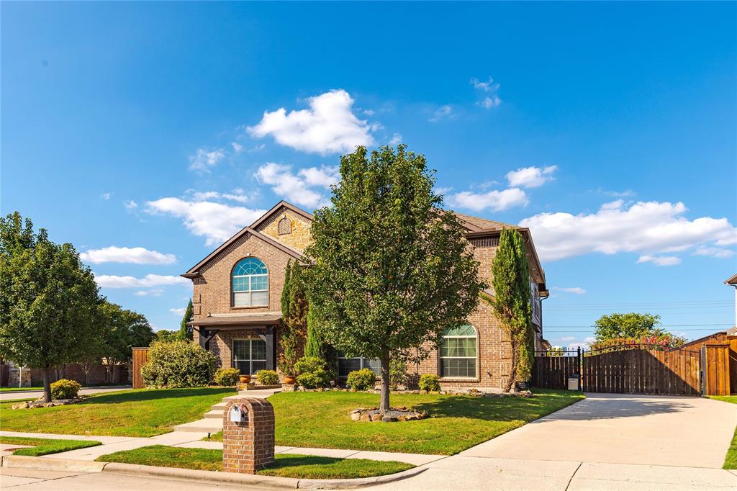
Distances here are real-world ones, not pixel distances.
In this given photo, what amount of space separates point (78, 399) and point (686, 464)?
21.5m

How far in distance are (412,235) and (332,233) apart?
233cm

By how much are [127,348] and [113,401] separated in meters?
30.0

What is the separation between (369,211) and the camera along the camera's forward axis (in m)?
17.3

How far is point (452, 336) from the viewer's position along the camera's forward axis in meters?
25.2

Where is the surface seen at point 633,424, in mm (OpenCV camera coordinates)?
(7106, 4792, 16297)

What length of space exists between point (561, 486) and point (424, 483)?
2138mm

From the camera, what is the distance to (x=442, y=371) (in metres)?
25.2

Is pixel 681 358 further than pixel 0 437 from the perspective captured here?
Yes

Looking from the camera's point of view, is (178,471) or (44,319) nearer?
(178,471)

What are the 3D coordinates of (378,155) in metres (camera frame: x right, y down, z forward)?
(0.30, -2.64, 17.77)

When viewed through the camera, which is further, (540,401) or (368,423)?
(540,401)

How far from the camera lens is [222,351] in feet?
96.7

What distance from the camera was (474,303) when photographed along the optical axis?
17.8 meters

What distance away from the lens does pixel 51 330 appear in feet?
73.6

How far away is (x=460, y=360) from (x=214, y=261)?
13.6 m

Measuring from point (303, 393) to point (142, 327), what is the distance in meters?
35.4

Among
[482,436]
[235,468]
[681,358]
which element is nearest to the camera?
[235,468]

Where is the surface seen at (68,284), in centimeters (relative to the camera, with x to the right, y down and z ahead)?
(-1141, 147, 2316)

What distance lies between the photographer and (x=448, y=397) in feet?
69.5

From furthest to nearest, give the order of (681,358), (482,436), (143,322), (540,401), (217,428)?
(143,322) > (681,358) > (540,401) > (217,428) > (482,436)

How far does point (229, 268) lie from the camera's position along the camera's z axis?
30453mm

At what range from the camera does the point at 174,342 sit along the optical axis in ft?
94.5
